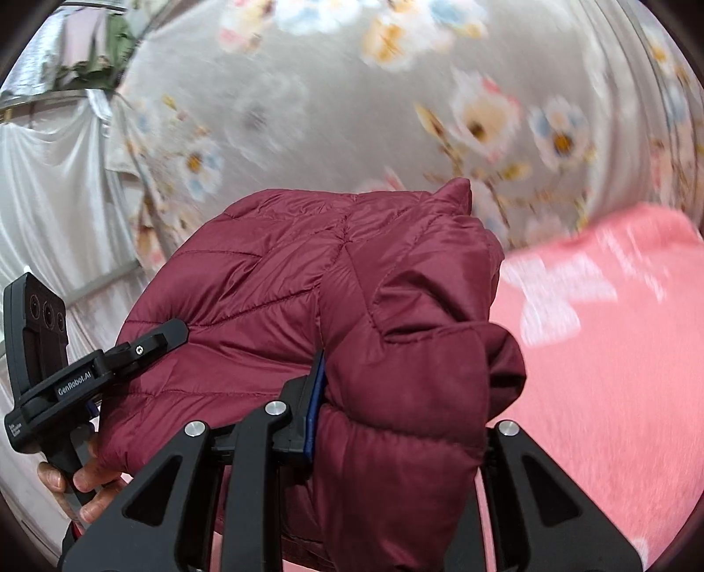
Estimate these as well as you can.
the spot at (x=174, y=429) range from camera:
100 mm
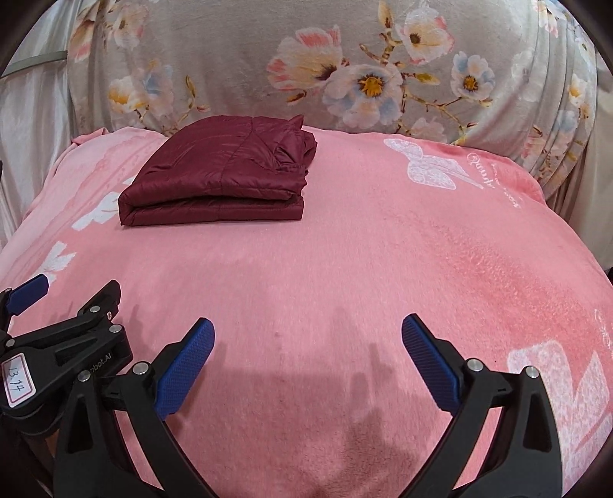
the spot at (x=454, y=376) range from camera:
61 mm
